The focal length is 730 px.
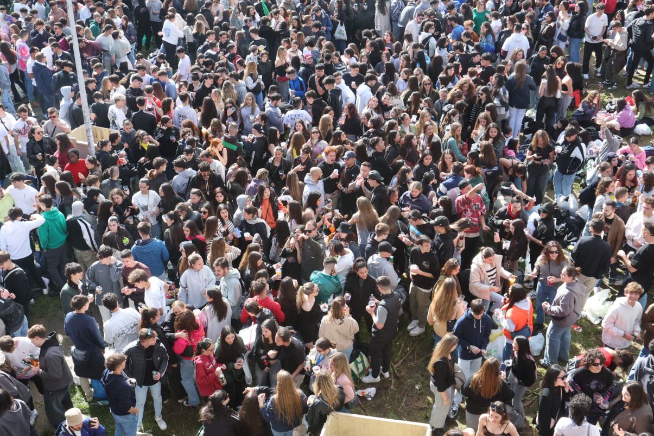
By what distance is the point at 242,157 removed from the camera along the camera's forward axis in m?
11.7

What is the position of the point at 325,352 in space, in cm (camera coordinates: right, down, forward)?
(-2, 140, 759)

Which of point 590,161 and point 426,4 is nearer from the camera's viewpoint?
point 590,161

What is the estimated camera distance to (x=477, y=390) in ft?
23.2

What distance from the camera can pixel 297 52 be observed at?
15.0 meters

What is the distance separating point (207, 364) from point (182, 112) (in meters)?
6.06

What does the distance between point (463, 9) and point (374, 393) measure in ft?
35.0

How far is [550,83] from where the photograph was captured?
40.5 ft

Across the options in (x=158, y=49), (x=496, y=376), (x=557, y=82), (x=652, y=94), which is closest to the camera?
(x=496, y=376)

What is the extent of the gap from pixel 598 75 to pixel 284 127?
7.38 m

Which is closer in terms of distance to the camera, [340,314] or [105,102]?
[340,314]

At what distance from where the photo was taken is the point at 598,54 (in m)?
15.6

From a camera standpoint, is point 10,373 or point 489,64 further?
point 489,64

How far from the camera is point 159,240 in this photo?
973 centimetres

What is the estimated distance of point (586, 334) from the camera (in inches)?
370

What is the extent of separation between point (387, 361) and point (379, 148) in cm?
349

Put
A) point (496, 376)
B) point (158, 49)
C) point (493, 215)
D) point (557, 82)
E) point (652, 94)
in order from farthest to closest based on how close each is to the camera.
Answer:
point (158, 49), point (652, 94), point (557, 82), point (493, 215), point (496, 376)

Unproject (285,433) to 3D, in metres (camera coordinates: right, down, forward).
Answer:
(-0.42, 2.16, 7.33)

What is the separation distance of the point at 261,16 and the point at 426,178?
976 centimetres

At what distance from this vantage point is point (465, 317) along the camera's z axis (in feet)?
25.3

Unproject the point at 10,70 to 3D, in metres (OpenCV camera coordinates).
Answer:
(-7.00, -3.26, 16.62)

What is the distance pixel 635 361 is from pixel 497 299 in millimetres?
1791

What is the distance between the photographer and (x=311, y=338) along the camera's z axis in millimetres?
8578
